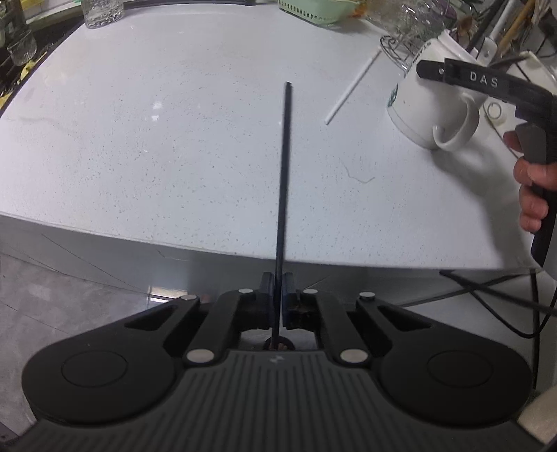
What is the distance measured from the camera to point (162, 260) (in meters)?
0.192

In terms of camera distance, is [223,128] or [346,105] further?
[346,105]

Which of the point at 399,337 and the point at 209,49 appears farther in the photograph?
the point at 209,49

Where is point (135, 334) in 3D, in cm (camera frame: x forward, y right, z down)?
(6.4, -4.2, 3.4)

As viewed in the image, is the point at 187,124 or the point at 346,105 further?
the point at 346,105

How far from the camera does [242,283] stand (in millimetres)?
216

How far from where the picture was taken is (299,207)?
19.7 centimetres

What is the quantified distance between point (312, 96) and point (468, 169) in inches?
8.62

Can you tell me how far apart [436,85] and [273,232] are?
20.6 cm

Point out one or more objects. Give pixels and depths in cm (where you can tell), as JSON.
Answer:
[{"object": "long black chopstick", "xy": [284, 174], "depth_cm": 20.6}, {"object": "cable", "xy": [487, 289]}, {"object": "white counter", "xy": [139, 226], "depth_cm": 16.8}, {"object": "white chopstick", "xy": [347, 92], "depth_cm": 26.8}]

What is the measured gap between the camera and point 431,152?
259mm

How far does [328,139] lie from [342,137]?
16 mm

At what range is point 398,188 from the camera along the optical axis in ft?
0.737

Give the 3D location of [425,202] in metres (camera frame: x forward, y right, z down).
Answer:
(0.226, 0.145, -0.017)

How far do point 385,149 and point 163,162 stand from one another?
0.208 m

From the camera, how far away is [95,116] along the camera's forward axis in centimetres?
19.7

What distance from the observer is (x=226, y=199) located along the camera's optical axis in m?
0.189

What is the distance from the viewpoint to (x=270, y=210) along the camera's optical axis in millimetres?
192
